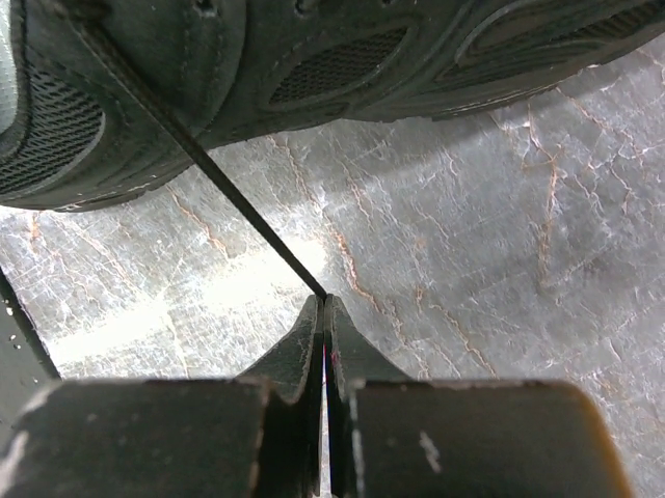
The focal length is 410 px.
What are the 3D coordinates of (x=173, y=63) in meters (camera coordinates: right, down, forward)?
(-0.027, -0.032, 0.070)

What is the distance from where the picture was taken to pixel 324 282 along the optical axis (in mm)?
179

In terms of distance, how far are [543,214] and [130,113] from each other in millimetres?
148

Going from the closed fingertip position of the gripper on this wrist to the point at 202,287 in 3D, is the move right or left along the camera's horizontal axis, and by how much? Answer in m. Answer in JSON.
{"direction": "left", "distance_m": 0.058}

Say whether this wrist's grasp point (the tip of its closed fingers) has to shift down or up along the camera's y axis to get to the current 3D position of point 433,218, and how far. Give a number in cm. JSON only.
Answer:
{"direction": "up", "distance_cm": 3.4}

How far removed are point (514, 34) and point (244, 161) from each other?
0.364ft

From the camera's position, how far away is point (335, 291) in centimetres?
17.9

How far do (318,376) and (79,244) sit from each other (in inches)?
6.48

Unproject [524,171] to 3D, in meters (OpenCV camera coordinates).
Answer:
(0.075, -0.030, 0.157)

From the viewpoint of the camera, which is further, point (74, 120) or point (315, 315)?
point (315, 315)

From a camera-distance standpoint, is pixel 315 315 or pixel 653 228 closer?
pixel 315 315

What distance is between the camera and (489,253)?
0.166m

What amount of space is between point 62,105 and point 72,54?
0.014 metres

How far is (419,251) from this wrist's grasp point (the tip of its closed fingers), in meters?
0.048

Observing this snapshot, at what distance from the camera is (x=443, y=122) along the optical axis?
15.6 centimetres

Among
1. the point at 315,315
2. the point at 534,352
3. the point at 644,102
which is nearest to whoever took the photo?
the point at 315,315

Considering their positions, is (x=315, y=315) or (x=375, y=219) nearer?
(x=315, y=315)

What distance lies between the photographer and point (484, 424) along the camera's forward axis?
3.2cm

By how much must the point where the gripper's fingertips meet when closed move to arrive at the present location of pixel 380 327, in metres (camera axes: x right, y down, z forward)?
(0.024, 0.014, 0.031)

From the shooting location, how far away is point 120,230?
18.7cm

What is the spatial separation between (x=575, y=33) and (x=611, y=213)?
0.082 meters

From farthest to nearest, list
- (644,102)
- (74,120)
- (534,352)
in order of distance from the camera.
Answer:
(534,352) → (644,102) → (74,120)

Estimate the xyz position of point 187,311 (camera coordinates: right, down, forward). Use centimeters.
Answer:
(-6.8, 2.9, 19.2)

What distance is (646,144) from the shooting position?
0.487 feet

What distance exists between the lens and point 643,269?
0.521ft

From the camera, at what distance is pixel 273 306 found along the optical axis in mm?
185

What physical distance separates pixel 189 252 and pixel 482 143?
5.24 inches
